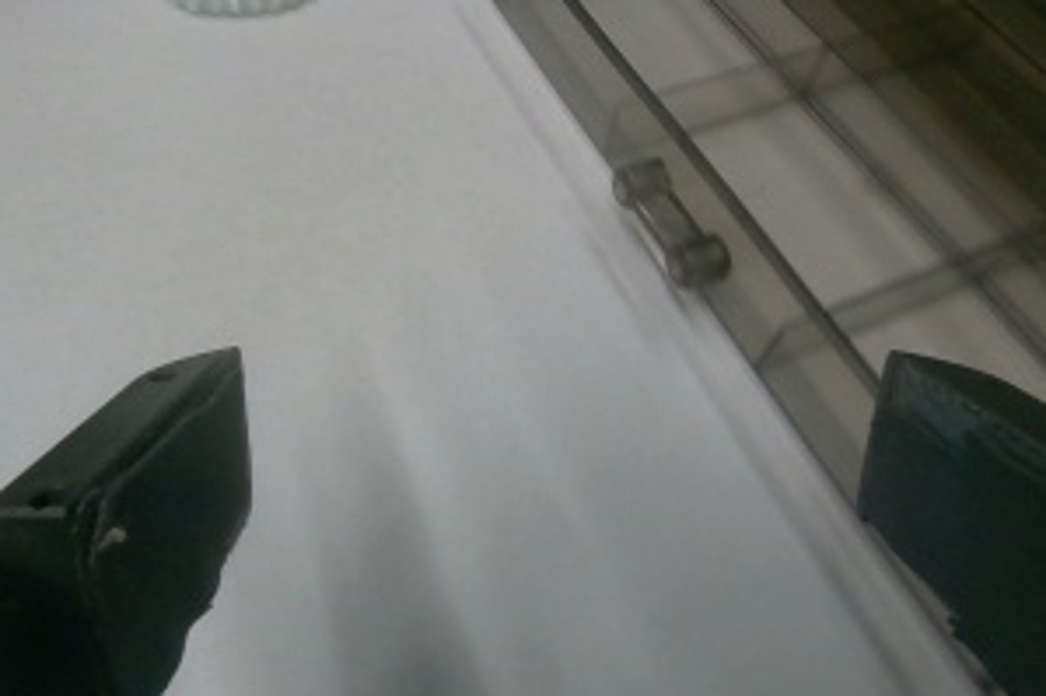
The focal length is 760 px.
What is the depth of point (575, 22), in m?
0.192
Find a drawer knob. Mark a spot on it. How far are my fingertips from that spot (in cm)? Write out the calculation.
Where the fingertips would meet: at (538, 393), depth ≈ 11.2 cm
Drawer knob: at (673, 232), depth ≈ 17.5 cm
Forward = object depth - fingertip depth = 17.5 - 11.2 = 6.3 cm
Right of the fingertips ≈ 3.6 cm
Down from the fingertips ≈ -3.3 cm
Total distance = √(forward² + right² + down²) = √(6.3² + 3.6² + (-3.3)²) = 8.0 cm
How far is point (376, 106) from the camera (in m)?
0.211
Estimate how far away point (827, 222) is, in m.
0.197
